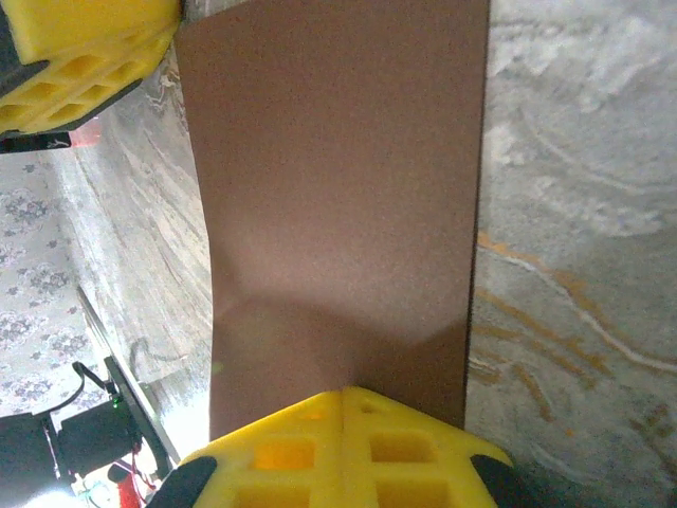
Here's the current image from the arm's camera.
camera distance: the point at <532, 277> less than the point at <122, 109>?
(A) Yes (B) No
(A) Yes
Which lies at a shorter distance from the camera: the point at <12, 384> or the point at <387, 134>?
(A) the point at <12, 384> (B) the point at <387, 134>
(B) the point at <387, 134>
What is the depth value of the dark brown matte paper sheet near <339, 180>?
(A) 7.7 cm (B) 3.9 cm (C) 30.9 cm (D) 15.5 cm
(A) 7.7 cm
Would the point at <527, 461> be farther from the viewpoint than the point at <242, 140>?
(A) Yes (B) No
(B) No
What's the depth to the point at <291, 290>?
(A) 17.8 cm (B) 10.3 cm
(B) 10.3 cm
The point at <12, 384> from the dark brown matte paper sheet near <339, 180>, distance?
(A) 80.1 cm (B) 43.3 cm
(A) 80.1 cm
